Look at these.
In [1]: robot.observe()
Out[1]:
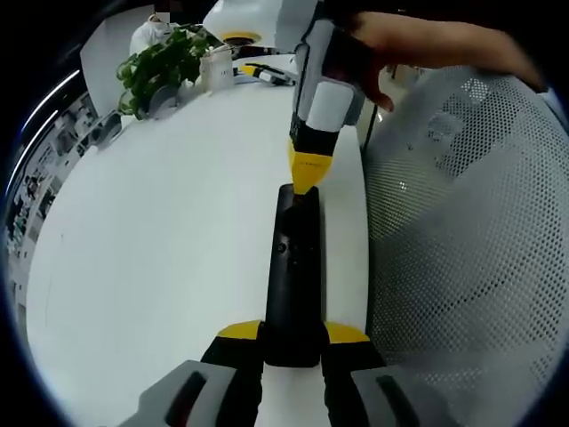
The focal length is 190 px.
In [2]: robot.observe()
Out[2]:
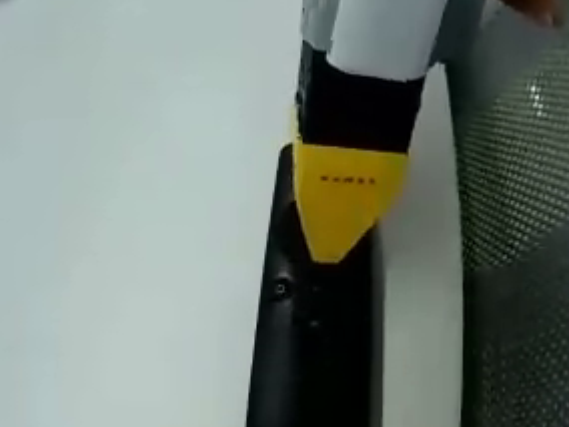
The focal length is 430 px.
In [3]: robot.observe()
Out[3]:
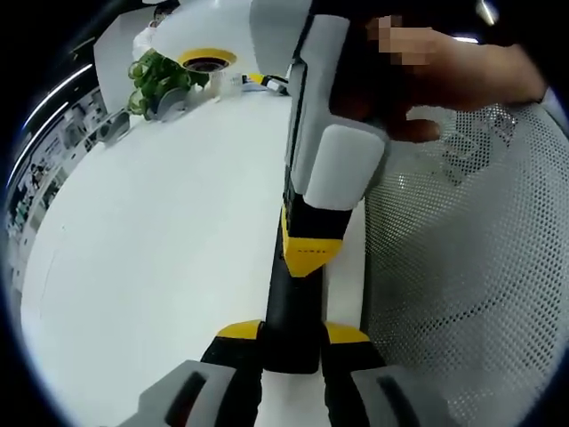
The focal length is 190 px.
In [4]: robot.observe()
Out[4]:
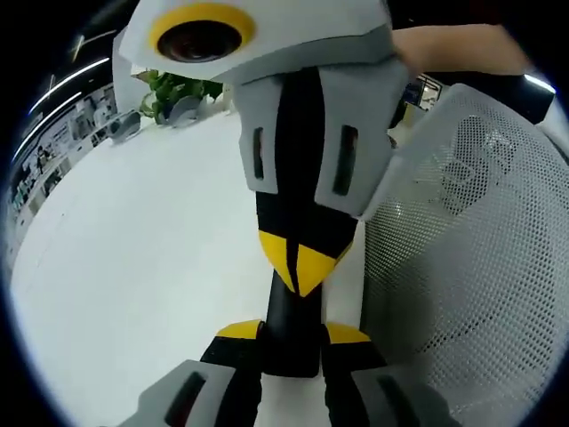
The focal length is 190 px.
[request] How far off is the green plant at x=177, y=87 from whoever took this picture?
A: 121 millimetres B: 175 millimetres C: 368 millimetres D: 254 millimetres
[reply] C
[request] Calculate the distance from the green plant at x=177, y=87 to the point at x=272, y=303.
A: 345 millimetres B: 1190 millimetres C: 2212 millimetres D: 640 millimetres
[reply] D
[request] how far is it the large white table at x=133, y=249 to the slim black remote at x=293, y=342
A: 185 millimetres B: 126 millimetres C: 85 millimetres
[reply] A
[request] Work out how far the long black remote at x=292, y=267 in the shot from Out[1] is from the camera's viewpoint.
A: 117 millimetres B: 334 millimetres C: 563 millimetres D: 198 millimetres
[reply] A
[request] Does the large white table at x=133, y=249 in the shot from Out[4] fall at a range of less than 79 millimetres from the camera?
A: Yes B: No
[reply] B
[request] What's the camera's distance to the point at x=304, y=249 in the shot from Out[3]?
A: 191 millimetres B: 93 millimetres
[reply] B
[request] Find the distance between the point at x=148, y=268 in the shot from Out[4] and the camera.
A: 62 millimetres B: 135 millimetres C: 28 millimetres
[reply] B
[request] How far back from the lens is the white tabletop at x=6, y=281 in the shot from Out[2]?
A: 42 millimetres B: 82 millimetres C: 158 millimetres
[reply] C
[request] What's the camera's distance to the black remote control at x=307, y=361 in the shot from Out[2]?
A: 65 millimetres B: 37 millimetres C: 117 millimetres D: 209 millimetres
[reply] C
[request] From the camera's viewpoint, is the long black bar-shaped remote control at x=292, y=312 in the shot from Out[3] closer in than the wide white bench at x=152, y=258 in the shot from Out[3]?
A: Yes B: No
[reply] A
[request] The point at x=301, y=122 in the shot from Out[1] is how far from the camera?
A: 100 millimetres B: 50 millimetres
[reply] A
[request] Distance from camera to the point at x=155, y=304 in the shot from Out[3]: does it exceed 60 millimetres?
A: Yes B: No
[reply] A
